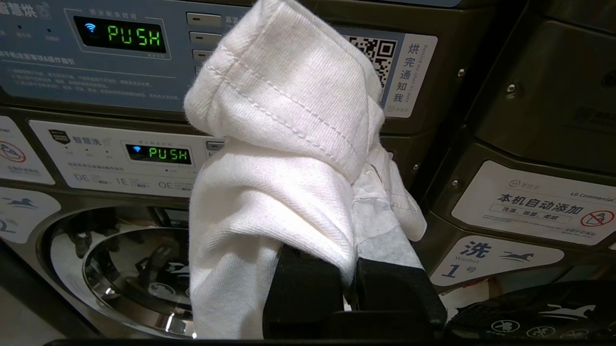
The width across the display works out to 2.4 cm.
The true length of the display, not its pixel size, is 7.1 cm.
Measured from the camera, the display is 25.9 cm away.
